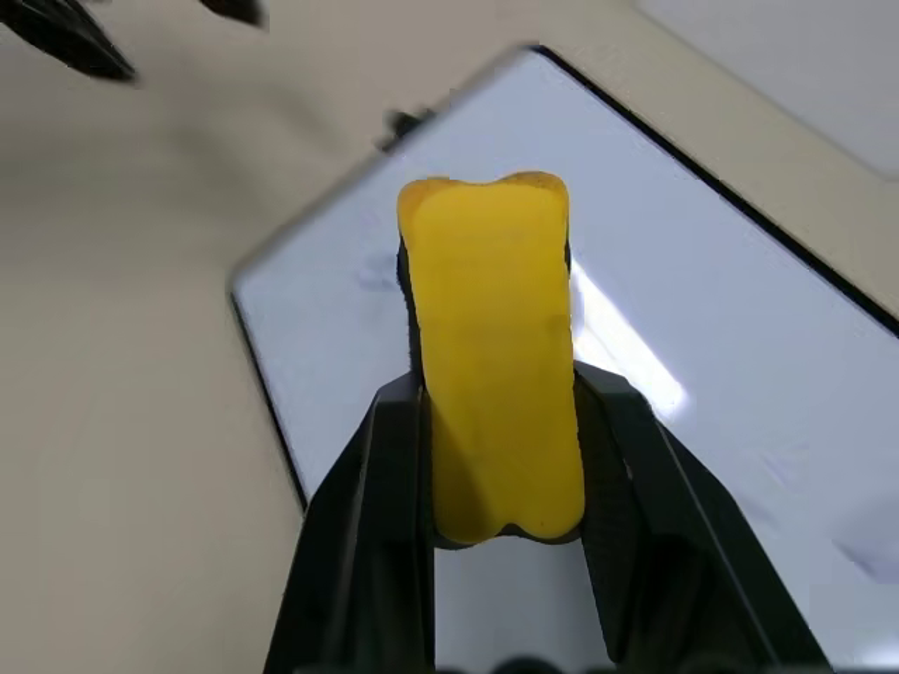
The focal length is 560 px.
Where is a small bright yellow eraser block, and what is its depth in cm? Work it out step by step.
Position in the image: (485, 245)
Edges: (481, 184), (501, 530)
Apparent size = sqrt((501 - 481)^2 + (530 - 184)^2) = 347 px
Actual size: about 5.4 cm
Distance from the camera = focal length * actual size / apparent size = 560 * 5.4 / 347 = 8.7 cm
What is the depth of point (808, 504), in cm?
15.8
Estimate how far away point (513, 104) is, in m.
0.243
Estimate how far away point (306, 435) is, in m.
0.232
